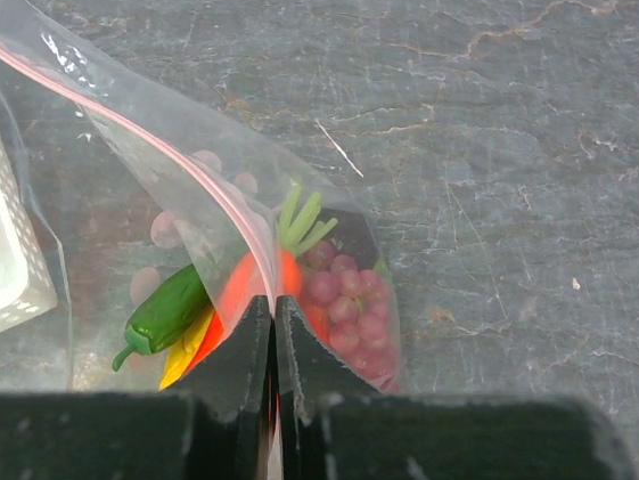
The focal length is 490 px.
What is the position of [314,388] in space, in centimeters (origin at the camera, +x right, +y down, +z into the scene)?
(-0.1, 2.4, 8.0)

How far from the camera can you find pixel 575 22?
53.6 cm

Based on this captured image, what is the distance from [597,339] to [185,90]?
0.410m

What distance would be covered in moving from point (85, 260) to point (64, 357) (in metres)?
0.076

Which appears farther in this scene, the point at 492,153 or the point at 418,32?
the point at 418,32

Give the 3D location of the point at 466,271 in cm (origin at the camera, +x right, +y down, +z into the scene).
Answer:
(12.1, 2.7, 41.9)

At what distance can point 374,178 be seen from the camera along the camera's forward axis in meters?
0.438

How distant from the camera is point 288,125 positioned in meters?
0.444

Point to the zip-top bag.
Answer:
[106,236]

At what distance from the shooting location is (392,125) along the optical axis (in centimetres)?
45.9

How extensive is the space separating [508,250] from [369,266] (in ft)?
0.408

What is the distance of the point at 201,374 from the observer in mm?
85

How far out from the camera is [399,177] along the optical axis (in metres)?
0.442

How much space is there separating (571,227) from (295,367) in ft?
1.392

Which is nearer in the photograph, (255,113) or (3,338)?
(3,338)

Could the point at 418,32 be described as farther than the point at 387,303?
Yes

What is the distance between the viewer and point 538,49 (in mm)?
516

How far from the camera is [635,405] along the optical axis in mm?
401
